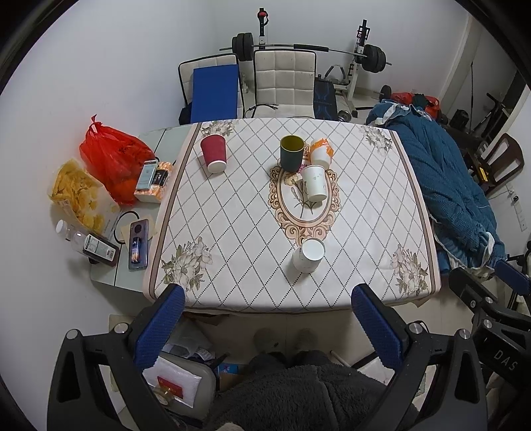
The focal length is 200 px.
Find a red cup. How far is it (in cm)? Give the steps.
Position in the image: (214, 153)
Edges: (203, 157), (226, 151)
Size in the image = sqrt((226 - 203)**2 + (157 - 151)**2) = 24 px
Real size ~ 7.4 cm
Distance from the camera = focal length * real size / size in the image = 200 * 7.4 / 24 = 61.7 cm
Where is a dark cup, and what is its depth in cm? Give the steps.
Position in the image: (292, 153)
Edges: (280, 153), (303, 154)
Size in the image = sqrt((303 - 280)**2 + (154 - 153)**2) = 23 px
Real size ~ 6.5 cm
Distance from the camera = focal length * real size / size in the image = 200 * 6.5 / 23 = 56.5 cm
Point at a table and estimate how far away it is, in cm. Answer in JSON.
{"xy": [232, 292], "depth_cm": 48.2}
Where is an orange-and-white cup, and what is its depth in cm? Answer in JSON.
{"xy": [321, 152], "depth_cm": 57.4}
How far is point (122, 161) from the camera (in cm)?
53.1
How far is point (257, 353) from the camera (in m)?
1.010
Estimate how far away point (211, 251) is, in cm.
52.8
